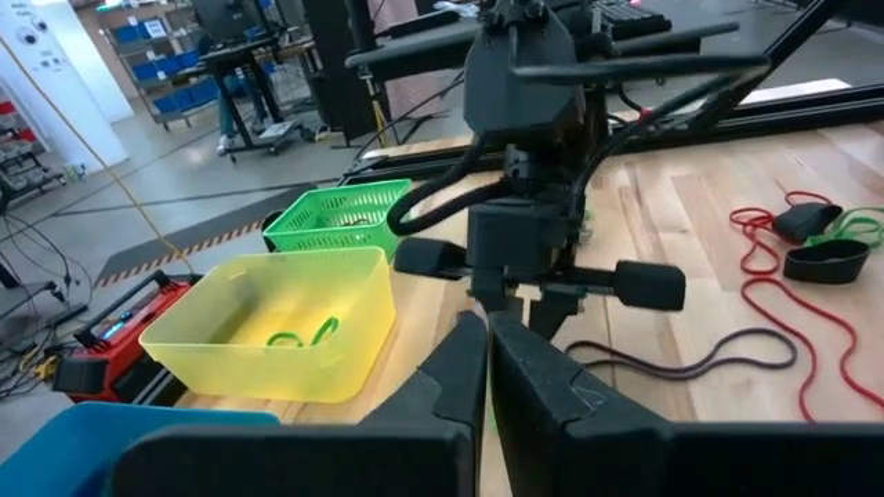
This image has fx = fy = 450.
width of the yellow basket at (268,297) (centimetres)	20.4
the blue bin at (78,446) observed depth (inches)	11.9
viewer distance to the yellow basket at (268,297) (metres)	0.463
